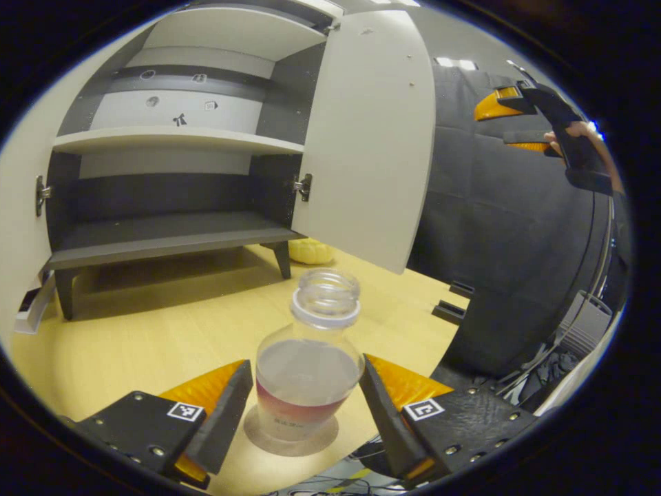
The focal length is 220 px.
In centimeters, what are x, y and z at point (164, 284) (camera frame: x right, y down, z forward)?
(-33.1, 8.3, 34.7)

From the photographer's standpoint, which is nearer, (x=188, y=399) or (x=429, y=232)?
(x=188, y=399)

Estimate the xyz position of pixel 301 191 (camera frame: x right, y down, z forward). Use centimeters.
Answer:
(-5.6, -13.2, 43.3)

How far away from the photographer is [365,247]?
350 mm

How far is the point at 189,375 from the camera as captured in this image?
18.2 centimetres

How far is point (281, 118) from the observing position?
479 millimetres

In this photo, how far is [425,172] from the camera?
266mm

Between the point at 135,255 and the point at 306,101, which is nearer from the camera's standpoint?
the point at 135,255

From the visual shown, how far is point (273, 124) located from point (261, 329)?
571mm

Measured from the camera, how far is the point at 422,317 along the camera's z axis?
1.439 feet

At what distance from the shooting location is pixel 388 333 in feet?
1.210

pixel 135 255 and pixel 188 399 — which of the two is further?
pixel 135 255

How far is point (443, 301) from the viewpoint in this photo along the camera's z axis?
485 millimetres

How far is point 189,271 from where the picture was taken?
41.9cm

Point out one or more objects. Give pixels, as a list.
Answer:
- round coaster [290, 448]

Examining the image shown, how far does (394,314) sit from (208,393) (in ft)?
1.369

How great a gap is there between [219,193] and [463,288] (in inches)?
31.66

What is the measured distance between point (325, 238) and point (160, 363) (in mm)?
357
